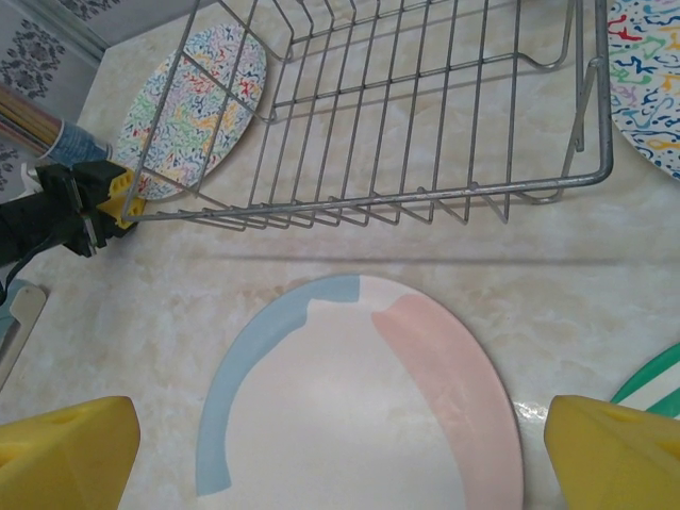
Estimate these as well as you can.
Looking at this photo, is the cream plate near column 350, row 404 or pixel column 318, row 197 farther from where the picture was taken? pixel column 318, row 197
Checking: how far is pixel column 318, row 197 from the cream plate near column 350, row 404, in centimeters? 18.2 cm
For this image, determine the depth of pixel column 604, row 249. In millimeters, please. 258 mm
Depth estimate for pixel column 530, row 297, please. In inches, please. 10.6 in
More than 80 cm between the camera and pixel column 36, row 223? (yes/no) no
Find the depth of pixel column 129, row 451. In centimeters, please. 9.0 cm
